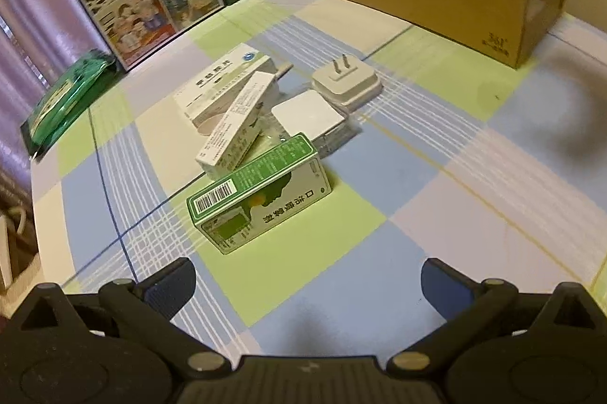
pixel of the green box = <260, 193>
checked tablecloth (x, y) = <477, 177>
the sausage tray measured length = Not visible
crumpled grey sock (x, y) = Not in view
